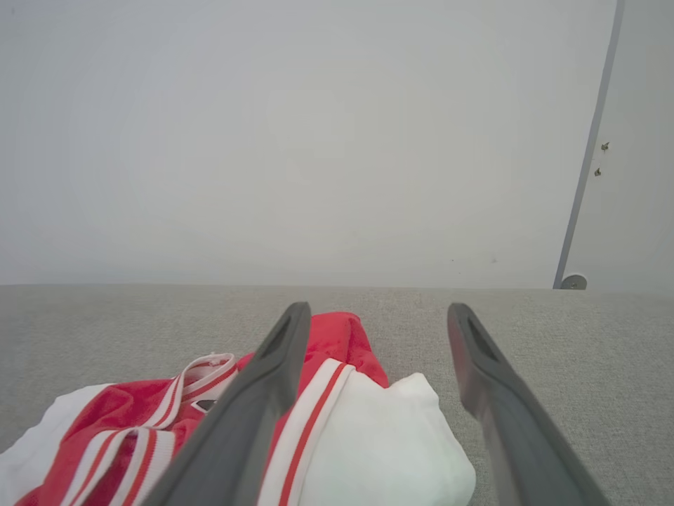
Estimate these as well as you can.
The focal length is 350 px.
<question>How far away from the viewer does the surface at <424, 460> sit? (in cm)</question>
<answer>14.7 centimeters.</answer>
<question>How far away from the viewer does the surface at <37, 143> sit? (in cm)</question>
<answer>56.0 centimeters.</answer>
<question>How far away from the viewer does the surface at <74, 209> sit? (in cm)</question>
<answer>60.2 centimeters.</answer>
<question>How far away from the viewer does the surface at <357, 226> sit? (in cm)</question>
<answer>50.9 centimeters.</answer>
<question>How far away from the viewer does the surface at <190, 420> sit? (in cm)</question>
<answer>18.9 centimeters.</answer>
<question>How far away from the viewer does the surface at <416, 39> sit? (in cm)</question>
<answer>38.5 centimeters.</answer>
